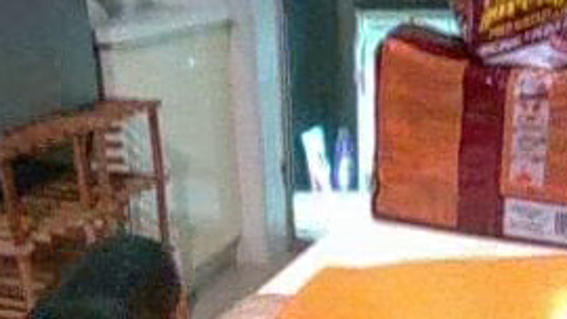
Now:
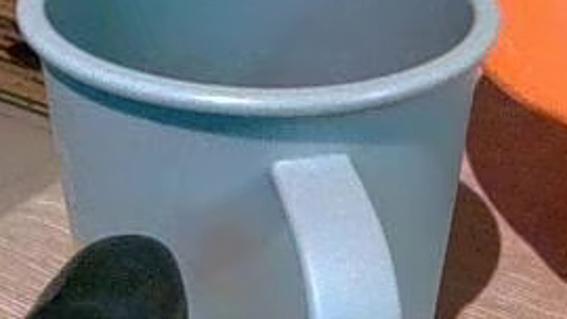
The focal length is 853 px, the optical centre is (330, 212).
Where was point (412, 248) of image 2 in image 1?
out of view
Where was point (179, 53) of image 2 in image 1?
out of view
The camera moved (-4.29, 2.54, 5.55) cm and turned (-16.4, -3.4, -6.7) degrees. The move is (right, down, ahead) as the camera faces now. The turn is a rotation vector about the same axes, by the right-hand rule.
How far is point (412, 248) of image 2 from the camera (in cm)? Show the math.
Same point in image 1: out of view, so can't triangulate
Depth: about 15.0 cm
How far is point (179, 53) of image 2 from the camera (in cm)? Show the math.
Same point in image 1: out of view, so can't triangulate
Depth: about 18.4 cm
